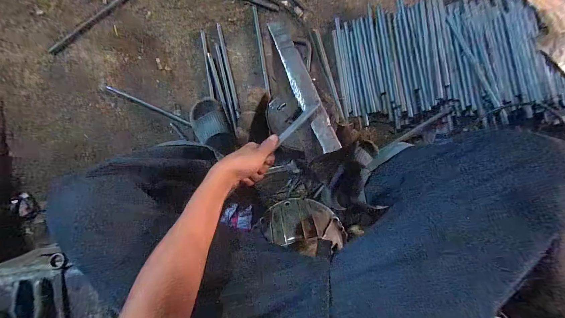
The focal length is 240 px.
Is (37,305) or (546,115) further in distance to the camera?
(546,115)

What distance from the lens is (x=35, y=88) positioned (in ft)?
2.607

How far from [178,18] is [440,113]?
0.944 m

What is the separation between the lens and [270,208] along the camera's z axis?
2.725ft

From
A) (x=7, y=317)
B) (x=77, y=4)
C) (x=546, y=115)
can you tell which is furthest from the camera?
(x=77, y=4)

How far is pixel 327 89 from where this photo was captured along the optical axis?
85.4 centimetres

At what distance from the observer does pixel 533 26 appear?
0.792 m

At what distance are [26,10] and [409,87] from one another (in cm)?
129.9

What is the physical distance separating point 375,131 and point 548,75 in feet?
1.913

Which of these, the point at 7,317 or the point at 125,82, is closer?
the point at 7,317

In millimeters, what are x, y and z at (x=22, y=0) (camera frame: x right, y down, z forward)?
(-863, -527, 811)

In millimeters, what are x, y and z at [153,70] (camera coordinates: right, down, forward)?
(-448, -306, 846)

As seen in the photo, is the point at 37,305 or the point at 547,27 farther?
the point at 547,27

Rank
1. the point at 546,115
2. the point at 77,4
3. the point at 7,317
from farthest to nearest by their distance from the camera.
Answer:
1. the point at 77,4
2. the point at 546,115
3. the point at 7,317

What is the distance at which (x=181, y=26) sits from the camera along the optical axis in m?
0.835

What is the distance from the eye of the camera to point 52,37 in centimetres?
81.4

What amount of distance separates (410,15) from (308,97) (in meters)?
0.617

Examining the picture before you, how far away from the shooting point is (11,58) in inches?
31.02

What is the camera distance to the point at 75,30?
2.715 ft

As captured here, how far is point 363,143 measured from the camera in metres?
0.809

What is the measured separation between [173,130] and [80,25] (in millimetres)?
484

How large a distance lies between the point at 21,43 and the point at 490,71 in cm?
151.5

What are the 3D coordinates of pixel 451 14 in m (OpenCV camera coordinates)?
(0.561, -0.481, 0.812)
